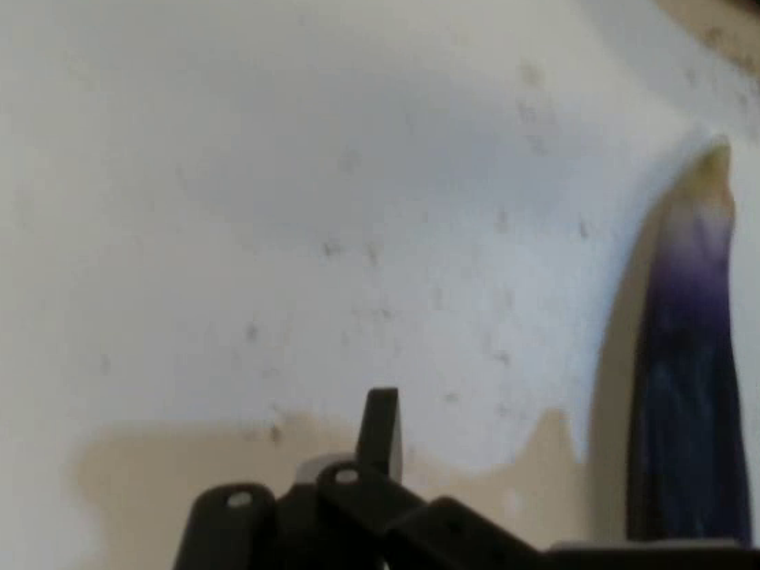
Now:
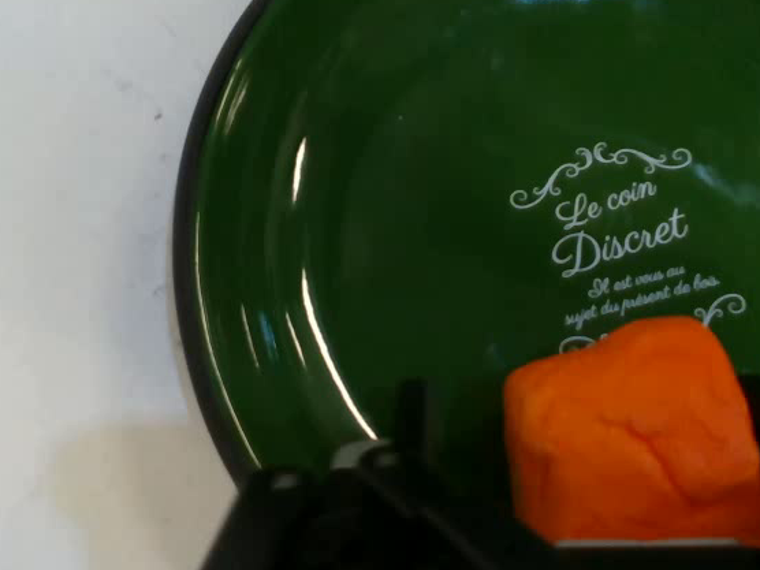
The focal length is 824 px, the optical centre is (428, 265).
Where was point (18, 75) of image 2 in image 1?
out of view
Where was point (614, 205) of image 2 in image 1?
out of view
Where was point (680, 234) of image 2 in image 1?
out of view
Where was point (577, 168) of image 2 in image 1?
out of view
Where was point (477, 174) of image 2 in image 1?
out of view
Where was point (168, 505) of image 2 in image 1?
out of view
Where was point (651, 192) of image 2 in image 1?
out of view
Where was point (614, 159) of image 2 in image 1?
out of view
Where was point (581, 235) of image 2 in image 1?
out of view
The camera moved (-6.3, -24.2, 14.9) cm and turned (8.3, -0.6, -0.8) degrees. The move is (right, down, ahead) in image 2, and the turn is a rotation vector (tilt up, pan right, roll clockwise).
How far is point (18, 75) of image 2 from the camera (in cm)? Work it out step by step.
Same point in image 1: out of view, so can't triangulate
Estimated depth ≈ 24.1 cm
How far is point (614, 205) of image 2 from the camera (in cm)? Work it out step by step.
Same point in image 1: out of view, so can't triangulate
Estimated depth ≈ 23.6 cm
